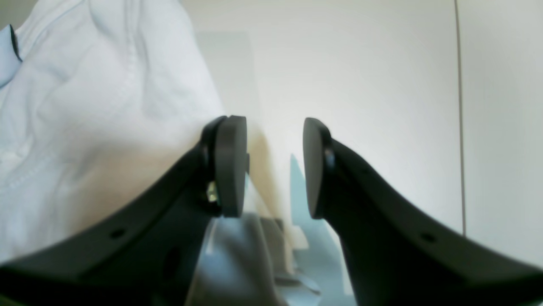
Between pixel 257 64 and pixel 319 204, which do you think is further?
pixel 257 64

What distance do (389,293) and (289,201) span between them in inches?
3.75

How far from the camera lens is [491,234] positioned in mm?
150

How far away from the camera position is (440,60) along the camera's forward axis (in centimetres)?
16.9

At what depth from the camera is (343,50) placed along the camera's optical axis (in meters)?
0.170

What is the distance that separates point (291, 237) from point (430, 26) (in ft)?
0.608

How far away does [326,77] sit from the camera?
0.167 metres

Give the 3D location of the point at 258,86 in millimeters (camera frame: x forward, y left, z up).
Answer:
(166, 10, 47)

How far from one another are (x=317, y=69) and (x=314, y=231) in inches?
4.44

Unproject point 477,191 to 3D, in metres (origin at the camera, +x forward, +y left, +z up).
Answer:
(0.154, -0.137, -0.026)

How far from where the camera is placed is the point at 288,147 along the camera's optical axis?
6.26 inches

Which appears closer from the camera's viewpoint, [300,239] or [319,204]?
[319,204]

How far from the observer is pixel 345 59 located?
16.9cm

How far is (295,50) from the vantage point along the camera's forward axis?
170 millimetres

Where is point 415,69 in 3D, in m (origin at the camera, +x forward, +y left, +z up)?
(0.168, -0.104, 0.061)

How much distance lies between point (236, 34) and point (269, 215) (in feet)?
0.435

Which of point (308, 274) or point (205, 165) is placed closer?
point (205, 165)

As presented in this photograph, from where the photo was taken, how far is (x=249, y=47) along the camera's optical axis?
17.1 centimetres

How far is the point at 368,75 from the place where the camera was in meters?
0.167

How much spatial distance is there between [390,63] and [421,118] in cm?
4.5

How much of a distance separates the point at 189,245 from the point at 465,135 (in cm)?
18.6
